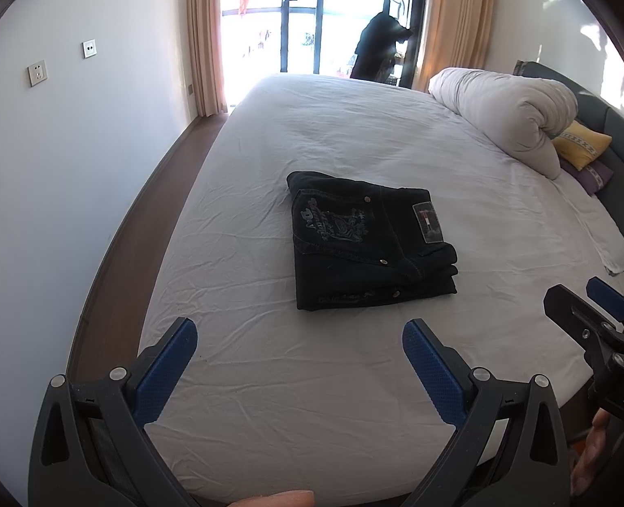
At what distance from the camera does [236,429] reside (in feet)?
0.68

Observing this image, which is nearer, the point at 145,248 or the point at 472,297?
the point at 472,297

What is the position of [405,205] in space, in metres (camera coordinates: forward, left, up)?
(0.381, -0.152, 0.077)

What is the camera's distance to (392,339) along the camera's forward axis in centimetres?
28.7

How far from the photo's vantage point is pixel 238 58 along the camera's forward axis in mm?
2003

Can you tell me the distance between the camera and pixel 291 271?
0.33m

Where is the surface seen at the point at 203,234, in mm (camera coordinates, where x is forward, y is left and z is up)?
(359, 168, 30)

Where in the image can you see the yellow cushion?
(581,143)

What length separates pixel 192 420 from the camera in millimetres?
203

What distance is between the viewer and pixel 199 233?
35.8cm

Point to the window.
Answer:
(307,31)

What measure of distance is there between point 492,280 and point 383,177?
31.4cm

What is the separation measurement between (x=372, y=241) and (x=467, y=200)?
1.142ft

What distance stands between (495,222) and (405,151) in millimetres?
313

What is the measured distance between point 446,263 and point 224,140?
0.56 meters

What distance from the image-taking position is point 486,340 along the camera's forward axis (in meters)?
0.29

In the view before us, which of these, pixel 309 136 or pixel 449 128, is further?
pixel 449 128

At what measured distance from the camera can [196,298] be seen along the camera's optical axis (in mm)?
294

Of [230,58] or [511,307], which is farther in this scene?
[230,58]
